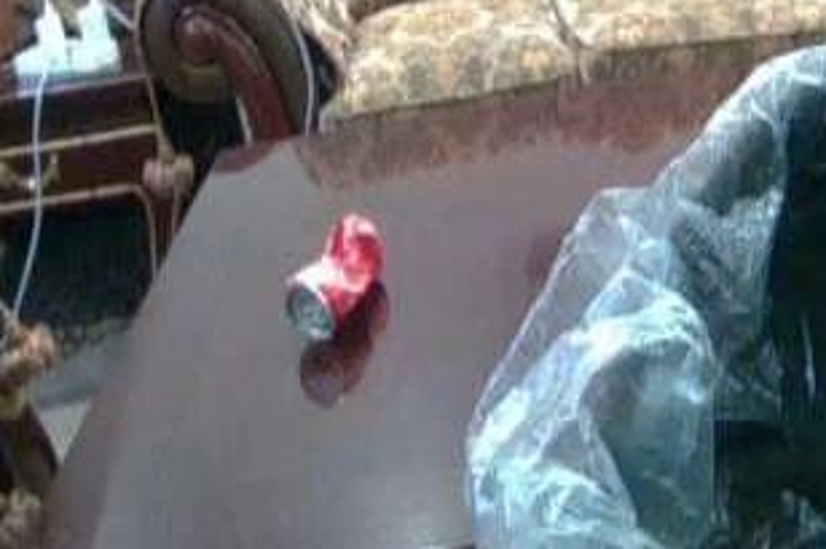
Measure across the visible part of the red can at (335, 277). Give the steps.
Physical size ~ 11.8 cm
Opposite edges: (297, 326), (374, 230)
Apparent size = sqrt((374 - 297)**2 + (326 - 230)**2) = 123 px
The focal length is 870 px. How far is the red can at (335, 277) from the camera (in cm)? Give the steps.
Distance from the camera = focal length * physical size / apparent size = 870 * 11.8 / 123 = 83.5 cm
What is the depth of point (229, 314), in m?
0.92
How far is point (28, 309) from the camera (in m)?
1.81
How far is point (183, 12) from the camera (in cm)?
163.6
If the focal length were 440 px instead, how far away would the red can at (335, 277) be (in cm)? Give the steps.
Distance from the camera = focal length * physical size / apparent size = 440 * 11.8 / 123 = 42.2 cm
